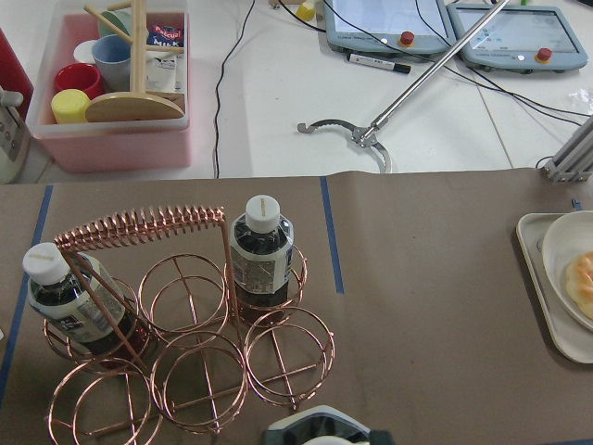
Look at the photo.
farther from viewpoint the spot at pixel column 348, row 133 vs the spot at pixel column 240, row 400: The spot at pixel column 348, row 133
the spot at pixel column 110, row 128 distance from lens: 66.2 centimetres
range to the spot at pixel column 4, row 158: 67.5 centimetres
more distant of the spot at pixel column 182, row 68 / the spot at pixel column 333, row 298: The spot at pixel column 182, row 68
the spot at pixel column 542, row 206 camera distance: 66.4 centimetres
